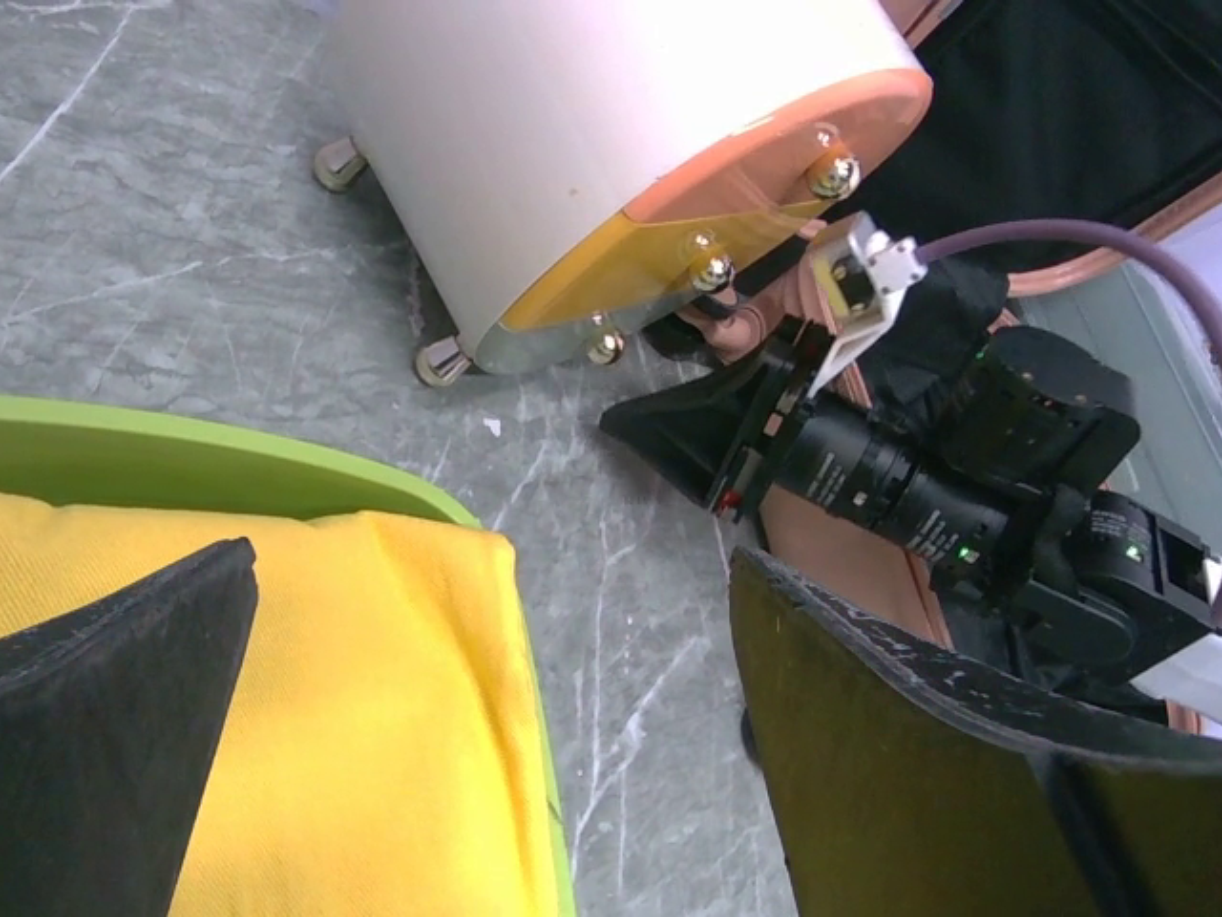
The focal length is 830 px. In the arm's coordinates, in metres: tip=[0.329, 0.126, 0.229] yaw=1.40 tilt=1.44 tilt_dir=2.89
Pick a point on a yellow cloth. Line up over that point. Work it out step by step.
Yellow cloth: pixel (373, 801)
Going straight down, the gripper lands at: (168, 751)
Error right in the picture ≈ 0.047 m
Error up in the picture ≈ -0.021 m
Picture right, in the arm's axes = (cos(yaw), sin(yaw)) = (cos(1.40), sin(1.40)) = (0.170, 0.985)
Picture up, in the arm's axes = (-sin(yaw), cos(yaw)) = (-0.985, 0.170)
Move = error right × picture right + error up × picture up = 0.047 × (0.170, 0.985) + (-0.021) × (-0.985, 0.170) = (0.029, 0.043) m
Target = tip + move = (0.329, 0.126) + (0.029, 0.043) = (0.358, 0.169) m
Distance to move = √(0.029² + 0.043²) = 0.052 m
Lined up already (within 0.02 m)? 0.052 ≥ 0.02, so no
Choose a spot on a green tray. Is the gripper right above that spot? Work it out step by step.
Green tray: pixel (65, 453)
Going straight down, the gripper lands at: (168, 751)
Error right in the picture ≈ -0.066 m
Error up in the picture ≈ 0.067 m
Picture right, in the arm's axes = (cos(yaw), sin(yaw)) = (cos(1.40), sin(1.40)) = (0.170, 0.985)
Picture up, in the arm's axes = (-sin(yaw), cos(yaw)) = (-0.985, 0.170)
Move = error right × picture right + error up × picture up = -0.066 × (0.170, 0.985) + 0.067 × (-0.985, 0.170) = (-0.077, -0.054) m
Target = tip + move = (0.329, 0.126) + (-0.077, -0.054) = (0.252, 0.072) m
Distance to move = √((-0.077)² + (-0.054)²) = 0.094 m
Lined up (within 0.02 m)? 0.094 ≥ 0.02, so no
